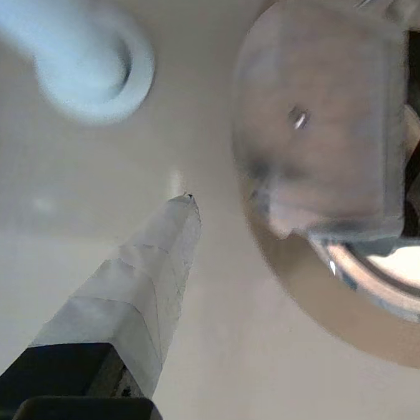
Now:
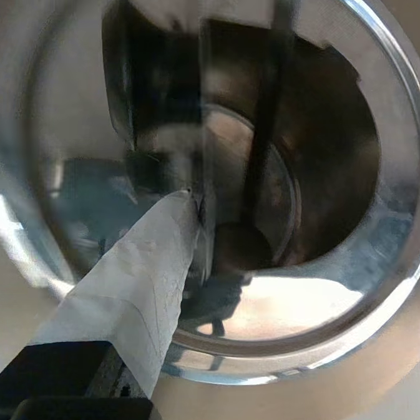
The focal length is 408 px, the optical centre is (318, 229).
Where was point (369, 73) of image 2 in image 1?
out of view
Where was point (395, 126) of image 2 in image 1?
out of view
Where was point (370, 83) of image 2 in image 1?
out of view
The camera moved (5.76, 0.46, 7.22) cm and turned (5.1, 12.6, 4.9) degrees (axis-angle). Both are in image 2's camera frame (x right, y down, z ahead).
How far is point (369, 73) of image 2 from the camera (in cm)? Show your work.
Match in image 1: out of view, so can't triangulate
Depth by eye ~ 25.5 cm
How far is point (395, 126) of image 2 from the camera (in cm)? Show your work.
Match in image 1: out of view, so can't triangulate
Depth by eye ~ 26.1 cm
